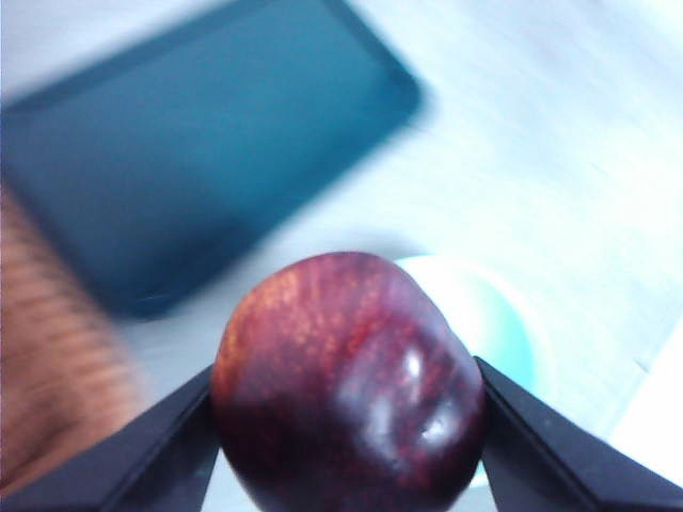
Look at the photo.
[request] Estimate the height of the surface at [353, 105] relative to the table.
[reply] 0.000 metres
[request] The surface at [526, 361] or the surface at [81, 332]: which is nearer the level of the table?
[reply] the surface at [526, 361]
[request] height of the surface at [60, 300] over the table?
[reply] 0.061 metres
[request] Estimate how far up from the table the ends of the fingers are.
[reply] 0.178 metres
